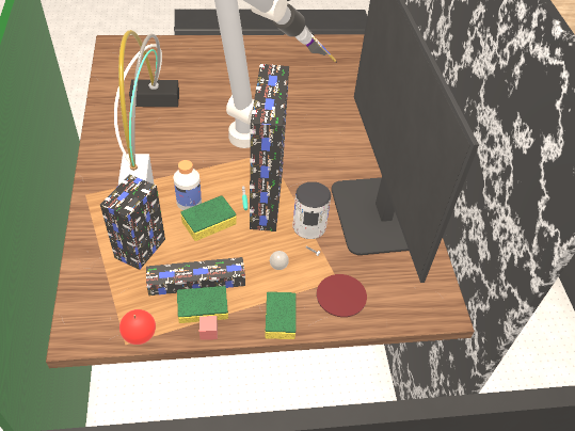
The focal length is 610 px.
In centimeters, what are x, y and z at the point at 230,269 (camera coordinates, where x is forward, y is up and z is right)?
(121.6, -10.8, -11.3)

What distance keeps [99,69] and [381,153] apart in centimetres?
85.0

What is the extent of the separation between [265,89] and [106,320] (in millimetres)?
538

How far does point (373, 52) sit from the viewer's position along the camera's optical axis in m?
1.286

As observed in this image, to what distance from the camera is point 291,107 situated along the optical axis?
63.90 inches

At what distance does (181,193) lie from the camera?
1.320 m

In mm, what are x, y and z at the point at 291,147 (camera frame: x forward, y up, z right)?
(1518, 167, 11)

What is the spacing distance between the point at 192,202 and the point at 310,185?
0.267 m

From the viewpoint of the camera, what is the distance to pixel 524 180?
112.7 centimetres

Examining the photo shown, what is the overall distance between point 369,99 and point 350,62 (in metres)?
0.471

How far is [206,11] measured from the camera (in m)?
2.730

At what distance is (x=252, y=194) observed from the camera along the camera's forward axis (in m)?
1.252

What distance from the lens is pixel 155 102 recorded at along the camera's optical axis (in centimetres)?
157.9

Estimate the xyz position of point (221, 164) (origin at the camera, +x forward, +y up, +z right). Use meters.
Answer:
(1.464, 0.120, -0.158)

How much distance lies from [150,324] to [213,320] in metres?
0.115

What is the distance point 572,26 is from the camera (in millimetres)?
2499

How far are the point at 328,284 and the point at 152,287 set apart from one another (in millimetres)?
352

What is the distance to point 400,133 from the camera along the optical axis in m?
1.160
